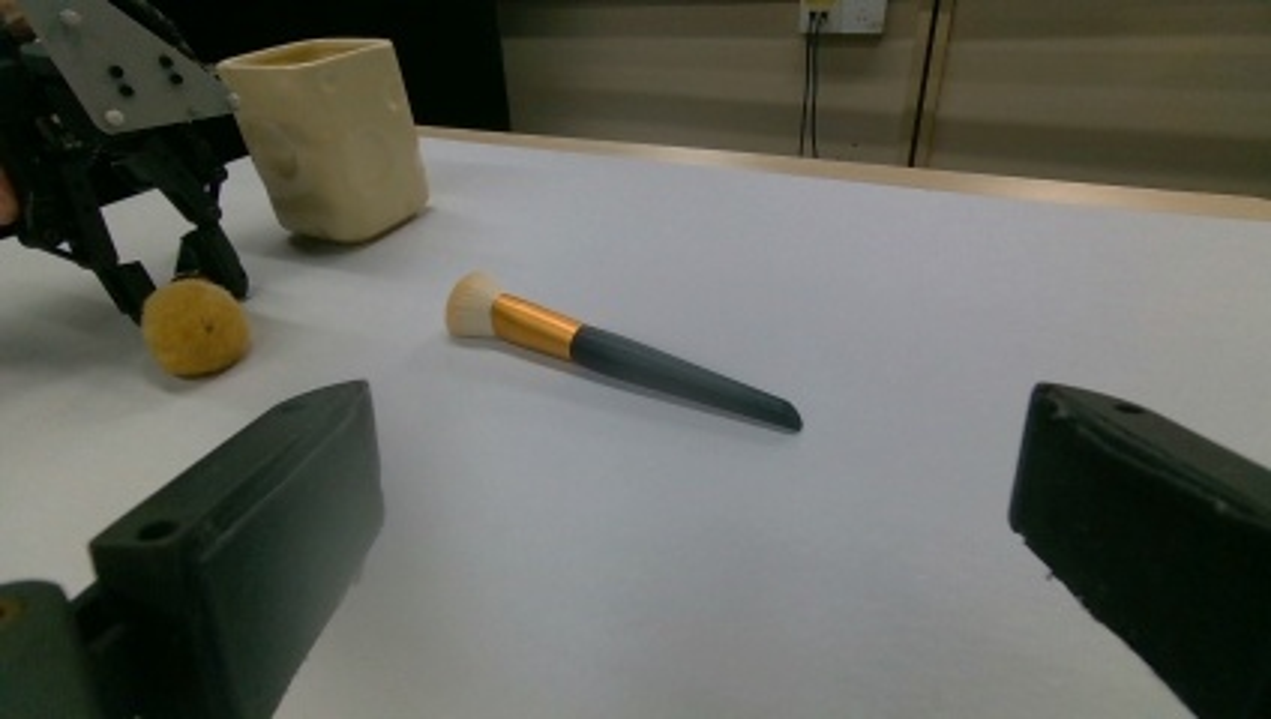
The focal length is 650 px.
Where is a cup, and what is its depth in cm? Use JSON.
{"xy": [325, 106], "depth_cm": 36.2}
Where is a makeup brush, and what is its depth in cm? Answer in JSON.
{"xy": [487, 313], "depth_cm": 29.6}
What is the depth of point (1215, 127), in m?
1.185
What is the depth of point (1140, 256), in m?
0.325
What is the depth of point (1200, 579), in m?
0.065
